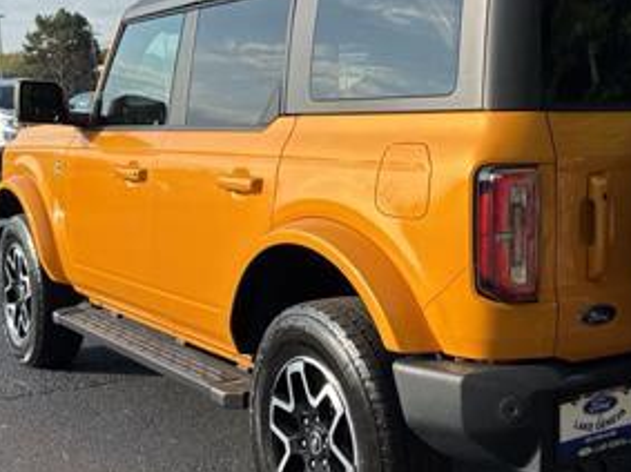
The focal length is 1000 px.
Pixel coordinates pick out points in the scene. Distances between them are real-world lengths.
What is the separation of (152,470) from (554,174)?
93.8 inches

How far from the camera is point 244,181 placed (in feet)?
12.3

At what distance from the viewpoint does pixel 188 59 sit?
14.8ft

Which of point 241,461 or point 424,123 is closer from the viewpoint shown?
point 424,123

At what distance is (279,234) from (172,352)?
118 cm

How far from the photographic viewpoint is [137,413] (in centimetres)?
509

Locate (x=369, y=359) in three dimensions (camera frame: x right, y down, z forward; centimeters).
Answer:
(16, 37, 300)

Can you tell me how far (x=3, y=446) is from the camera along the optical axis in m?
4.69

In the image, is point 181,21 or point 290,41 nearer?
point 290,41

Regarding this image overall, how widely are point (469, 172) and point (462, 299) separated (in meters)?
0.35

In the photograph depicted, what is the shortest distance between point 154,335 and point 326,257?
181 cm

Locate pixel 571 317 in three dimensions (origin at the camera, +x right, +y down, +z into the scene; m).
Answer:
(0.73, 0.23, 2.80)

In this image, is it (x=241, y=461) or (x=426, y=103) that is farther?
(x=241, y=461)

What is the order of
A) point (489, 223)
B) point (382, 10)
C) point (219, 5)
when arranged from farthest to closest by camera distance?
point (219, 5) → point (382, 10) → point (489, 223)

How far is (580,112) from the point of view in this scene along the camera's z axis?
9.23 feet

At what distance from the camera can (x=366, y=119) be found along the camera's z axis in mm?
3231

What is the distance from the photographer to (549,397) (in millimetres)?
2740

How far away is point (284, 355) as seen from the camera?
11.1ft

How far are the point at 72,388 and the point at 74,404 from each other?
302 mm

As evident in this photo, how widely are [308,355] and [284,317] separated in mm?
156

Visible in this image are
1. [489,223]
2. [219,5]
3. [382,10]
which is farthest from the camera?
[219,5]

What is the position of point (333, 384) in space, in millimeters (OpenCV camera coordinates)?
(59, 466, 3182)

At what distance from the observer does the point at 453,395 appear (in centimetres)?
274
